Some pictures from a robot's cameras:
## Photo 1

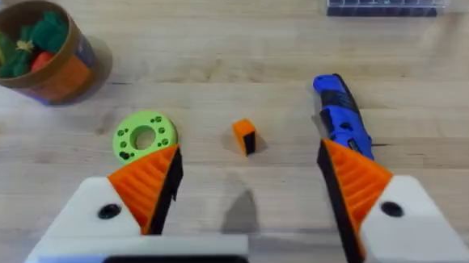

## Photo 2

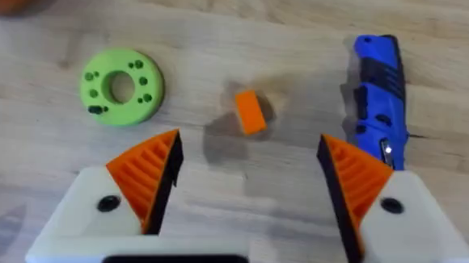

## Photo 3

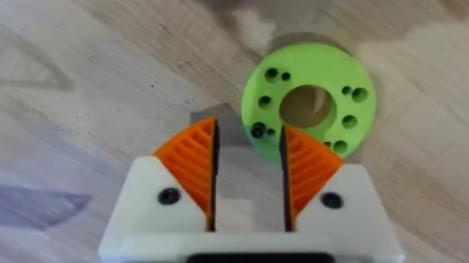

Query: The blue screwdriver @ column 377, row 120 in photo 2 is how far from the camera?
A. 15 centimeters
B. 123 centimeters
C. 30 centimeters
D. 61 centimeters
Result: C.
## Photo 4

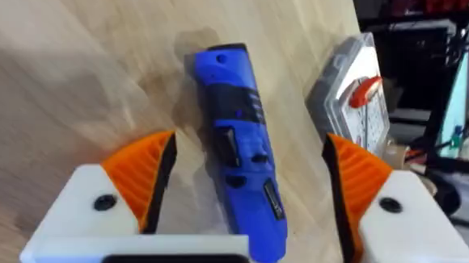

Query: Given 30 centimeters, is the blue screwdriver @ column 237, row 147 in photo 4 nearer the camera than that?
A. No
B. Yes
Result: B.
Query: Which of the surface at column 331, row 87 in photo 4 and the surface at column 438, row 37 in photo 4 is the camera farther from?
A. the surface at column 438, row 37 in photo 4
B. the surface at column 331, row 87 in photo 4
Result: A.
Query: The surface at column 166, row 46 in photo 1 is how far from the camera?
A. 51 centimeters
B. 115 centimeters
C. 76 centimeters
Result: A.
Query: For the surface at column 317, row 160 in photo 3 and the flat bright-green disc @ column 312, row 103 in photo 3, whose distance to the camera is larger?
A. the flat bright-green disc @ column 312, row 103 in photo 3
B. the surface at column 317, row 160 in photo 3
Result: A.
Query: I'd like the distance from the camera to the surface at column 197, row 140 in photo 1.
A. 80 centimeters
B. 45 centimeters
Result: B.
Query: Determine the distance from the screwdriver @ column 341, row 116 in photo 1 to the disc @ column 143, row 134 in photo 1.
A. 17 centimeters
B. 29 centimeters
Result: B.
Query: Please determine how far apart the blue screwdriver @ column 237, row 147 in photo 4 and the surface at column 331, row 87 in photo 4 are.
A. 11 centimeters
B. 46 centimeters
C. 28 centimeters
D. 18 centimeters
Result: D.
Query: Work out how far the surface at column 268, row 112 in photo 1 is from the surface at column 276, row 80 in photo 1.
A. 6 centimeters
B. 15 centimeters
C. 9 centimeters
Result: A.
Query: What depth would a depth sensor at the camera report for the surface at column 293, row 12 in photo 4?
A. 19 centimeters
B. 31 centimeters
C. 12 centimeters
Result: B.
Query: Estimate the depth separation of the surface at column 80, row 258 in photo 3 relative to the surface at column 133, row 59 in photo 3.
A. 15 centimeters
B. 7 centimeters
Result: B.
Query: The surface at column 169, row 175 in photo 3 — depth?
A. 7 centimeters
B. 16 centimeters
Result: B.
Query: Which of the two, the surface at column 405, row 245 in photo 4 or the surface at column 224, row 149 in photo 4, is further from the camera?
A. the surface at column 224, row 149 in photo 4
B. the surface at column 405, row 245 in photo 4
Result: A.
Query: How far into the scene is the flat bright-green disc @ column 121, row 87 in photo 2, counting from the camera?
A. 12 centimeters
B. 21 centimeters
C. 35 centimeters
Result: C.
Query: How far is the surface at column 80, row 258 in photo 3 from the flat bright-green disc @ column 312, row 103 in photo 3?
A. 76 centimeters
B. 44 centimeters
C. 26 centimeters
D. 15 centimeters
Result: C.
